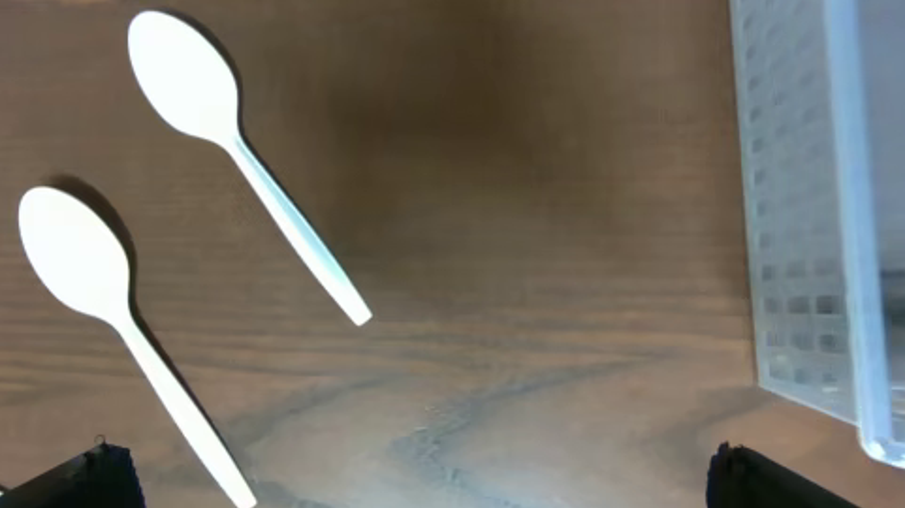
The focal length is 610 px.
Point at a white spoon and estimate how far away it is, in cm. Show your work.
Pixel: (181, 72)
Opposite edges: (138, 15), (367, 321)
Apparent span = √((367 - 138)² + (321 - 15)²) = 382 px
True span ≈ 17.8 cm
Depth = focal length · true span / apparent span = 610 · 17.8 / 382 = 28.4 cm
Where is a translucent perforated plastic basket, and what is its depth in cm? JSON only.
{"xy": [872, 2], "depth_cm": 27.4}
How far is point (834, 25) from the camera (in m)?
0.190
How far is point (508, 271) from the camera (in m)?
0.274
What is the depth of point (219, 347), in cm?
27.6
